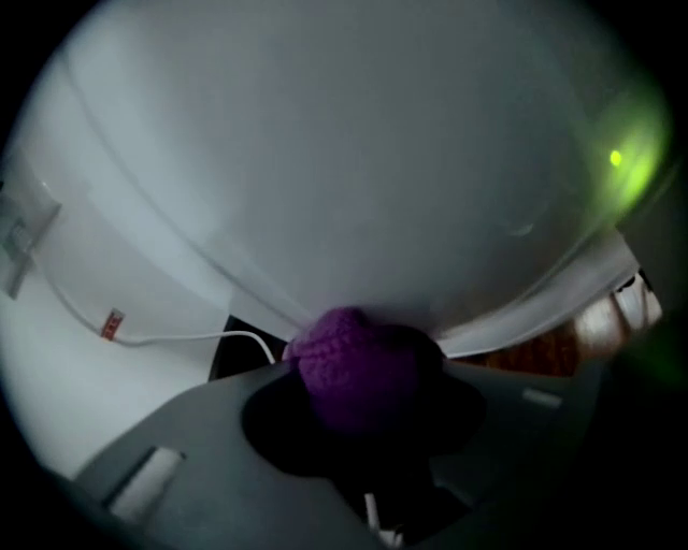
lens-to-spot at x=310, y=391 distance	8 centimetres
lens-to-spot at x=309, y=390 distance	8 centimetres
